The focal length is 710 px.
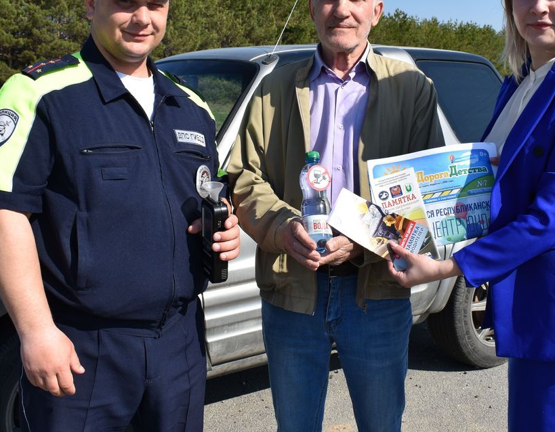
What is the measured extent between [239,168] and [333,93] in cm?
44

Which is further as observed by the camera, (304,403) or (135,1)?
(304,403)

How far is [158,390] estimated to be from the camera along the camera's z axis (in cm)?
224

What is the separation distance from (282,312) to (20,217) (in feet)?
3.33

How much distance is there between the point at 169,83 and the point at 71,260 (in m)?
0.68

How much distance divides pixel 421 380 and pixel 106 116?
3.00 metres

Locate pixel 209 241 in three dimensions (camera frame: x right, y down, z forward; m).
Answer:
(-0.21, 0.08, 2.24)

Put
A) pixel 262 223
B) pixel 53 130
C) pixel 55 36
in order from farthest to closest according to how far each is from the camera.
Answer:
pixel 55 36
pixel 262 223
pixel 53 130

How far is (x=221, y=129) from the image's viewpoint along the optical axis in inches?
140

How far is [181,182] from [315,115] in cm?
61

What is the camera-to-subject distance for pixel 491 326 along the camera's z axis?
2.16m

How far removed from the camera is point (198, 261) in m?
2.29

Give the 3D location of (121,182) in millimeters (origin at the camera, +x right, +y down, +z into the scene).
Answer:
(-453, -99, 2082)

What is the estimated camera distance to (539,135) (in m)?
2.00

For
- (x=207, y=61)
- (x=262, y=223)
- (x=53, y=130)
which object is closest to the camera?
(x=53, y=130)

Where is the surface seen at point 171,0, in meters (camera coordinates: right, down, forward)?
(-3.92, -7.96, 25.99)

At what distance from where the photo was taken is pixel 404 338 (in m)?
2.61

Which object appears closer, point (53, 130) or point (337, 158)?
point (53, 130)

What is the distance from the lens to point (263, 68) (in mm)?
3815

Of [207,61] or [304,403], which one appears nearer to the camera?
[304,403]

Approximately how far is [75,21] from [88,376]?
3034 centimetres

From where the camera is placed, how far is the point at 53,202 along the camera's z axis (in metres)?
2.01

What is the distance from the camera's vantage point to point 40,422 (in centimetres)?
214
